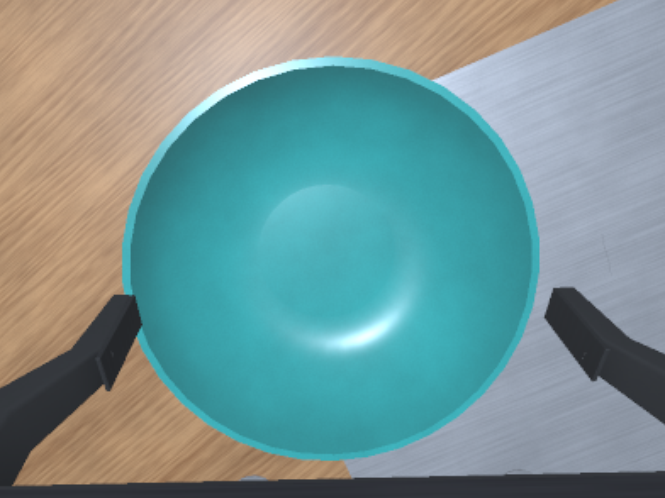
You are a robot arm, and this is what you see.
Q: Depth check: which is nearer the camera, the spot at pixel (90, 437) or the spot at pixel (41, 38)?
A: the spot at pixel (41, 38)
Q: Find out if the bowl located at (331, 258) is farther than 9 centimetres from the camera
Yes or no?
A: yes
Q: the depth at the spot at pixel (453, 22)? Roughly is fine.
A: about 19 centimetres
Q: Is the spot at pixel (475, 305) more than 50 centimetres from where the picture was taken? Yes or no?
A: no
Q: Give the depth of the spot at pixel (211, 14) relative to the camera. Roughly is fine.
A: about 18 centimetres
